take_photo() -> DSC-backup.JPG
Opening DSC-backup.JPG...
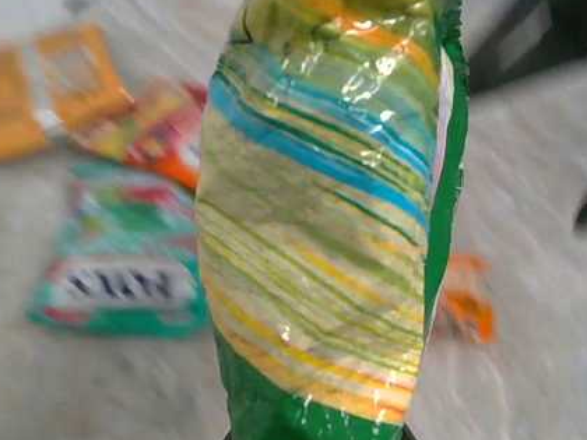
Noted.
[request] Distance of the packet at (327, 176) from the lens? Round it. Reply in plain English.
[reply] The camera is 6 centimeters from the packet at (327, 176).
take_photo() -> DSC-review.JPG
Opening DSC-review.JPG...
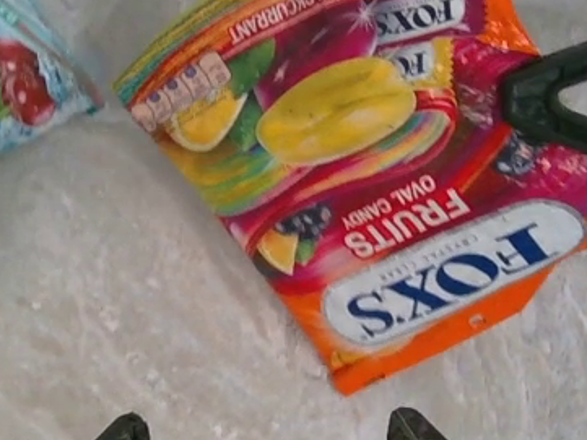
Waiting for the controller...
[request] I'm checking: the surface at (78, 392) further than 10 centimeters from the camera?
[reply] yes
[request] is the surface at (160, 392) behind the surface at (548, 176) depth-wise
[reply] yes
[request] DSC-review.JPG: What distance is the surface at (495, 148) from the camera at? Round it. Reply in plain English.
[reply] Depth: 20 centimeters.
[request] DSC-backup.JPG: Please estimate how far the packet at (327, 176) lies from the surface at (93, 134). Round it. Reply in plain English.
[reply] They're about 48 centimeters apart.
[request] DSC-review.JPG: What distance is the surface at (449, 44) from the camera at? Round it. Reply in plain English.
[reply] 19 centimeters.
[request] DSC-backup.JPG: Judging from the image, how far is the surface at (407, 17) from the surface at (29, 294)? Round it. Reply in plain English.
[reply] I'd say 44 centimeters.
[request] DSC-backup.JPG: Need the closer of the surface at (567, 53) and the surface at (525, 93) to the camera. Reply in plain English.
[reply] It's the surface at (567, 53).
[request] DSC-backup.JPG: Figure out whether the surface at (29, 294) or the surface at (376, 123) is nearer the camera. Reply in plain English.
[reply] The surface at (376, 123) is closer.
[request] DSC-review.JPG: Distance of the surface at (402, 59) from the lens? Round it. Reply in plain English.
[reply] I'd estimate 19 centimeters.
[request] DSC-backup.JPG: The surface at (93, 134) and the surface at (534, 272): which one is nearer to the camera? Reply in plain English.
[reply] Should be the surface at (534, 272).
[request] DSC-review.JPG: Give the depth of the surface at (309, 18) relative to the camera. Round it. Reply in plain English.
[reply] 20 centimeters or so.
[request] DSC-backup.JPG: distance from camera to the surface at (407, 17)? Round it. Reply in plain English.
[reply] 6 centimeters or so.
